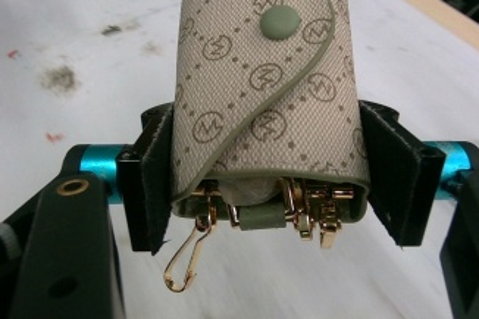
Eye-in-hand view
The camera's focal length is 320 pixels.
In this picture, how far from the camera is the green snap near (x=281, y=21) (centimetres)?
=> That's 8.6 centimetres.
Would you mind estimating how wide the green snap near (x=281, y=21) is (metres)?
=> I'd estimate 0.010 metres.
